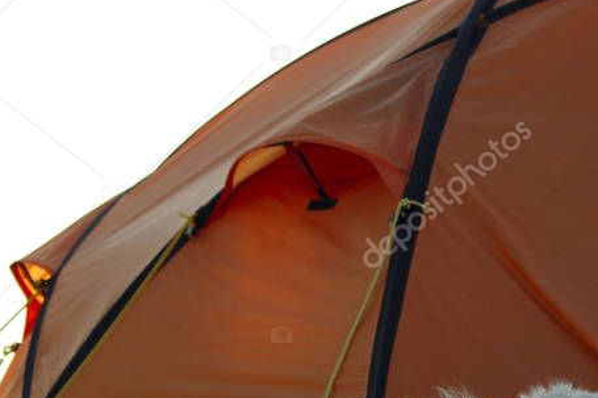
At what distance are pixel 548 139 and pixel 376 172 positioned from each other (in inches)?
26.3

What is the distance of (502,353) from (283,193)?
1.16 meters

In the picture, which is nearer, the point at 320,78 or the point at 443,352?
the point at 443,352

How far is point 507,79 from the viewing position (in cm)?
611

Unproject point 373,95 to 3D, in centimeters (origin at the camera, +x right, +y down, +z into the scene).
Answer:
(29, -40, 616)

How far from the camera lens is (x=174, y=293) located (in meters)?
6.19

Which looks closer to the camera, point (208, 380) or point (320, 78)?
point (208, 380)

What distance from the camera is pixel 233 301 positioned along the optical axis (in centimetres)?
607

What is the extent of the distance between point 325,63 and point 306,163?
122cm

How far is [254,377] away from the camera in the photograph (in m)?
5.89

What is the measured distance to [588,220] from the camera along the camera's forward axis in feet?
19.1

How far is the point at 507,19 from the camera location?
6327 mm

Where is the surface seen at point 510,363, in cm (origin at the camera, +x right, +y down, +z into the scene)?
(76, 59, 559)

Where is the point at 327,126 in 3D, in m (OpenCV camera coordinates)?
(0.11, -0.27, 6.00)

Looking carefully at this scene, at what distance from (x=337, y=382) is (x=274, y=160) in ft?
3.43

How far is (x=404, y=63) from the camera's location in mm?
6304

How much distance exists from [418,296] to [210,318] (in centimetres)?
91

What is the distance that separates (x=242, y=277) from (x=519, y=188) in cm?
112

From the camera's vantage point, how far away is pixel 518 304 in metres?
5.66

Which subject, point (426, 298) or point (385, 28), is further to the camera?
point (385, 28)

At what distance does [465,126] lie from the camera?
595cm
